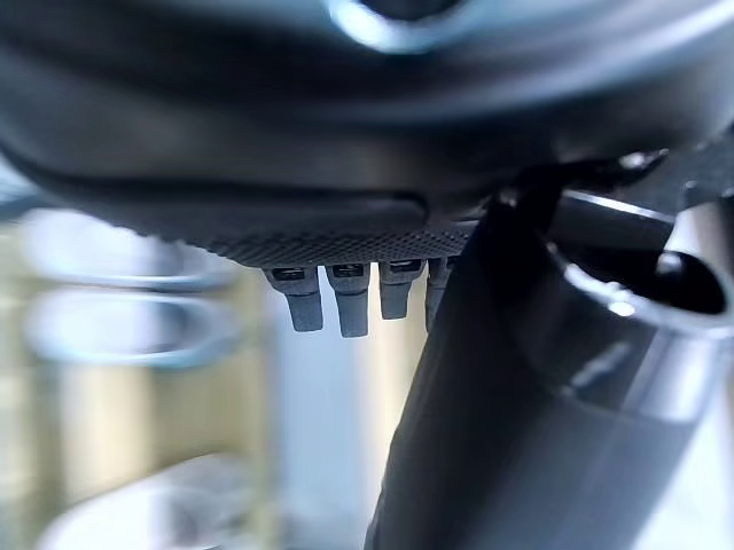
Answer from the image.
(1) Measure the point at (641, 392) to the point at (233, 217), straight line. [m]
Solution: roughly 0.076 m
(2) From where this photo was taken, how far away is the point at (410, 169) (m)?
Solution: roughly 0.056 m
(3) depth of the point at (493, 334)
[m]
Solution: roughly 0.067 m
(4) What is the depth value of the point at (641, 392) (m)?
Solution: roughly 0.057 m
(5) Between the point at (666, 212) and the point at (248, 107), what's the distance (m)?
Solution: roughly 0.067 m
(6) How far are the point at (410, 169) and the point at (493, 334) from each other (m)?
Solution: roughly 0.034 m
